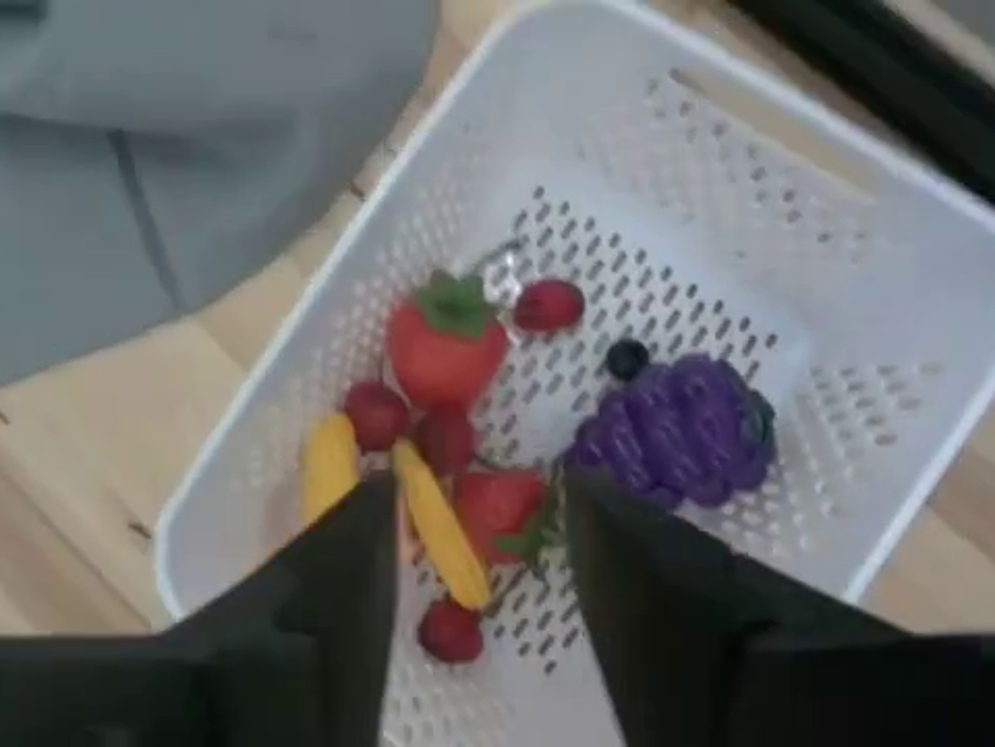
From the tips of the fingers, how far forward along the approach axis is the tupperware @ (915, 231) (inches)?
around 3.0 in
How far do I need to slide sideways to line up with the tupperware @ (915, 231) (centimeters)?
right 11.5 cm
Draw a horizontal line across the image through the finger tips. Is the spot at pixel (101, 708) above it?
no
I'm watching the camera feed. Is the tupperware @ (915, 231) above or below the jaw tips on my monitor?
above
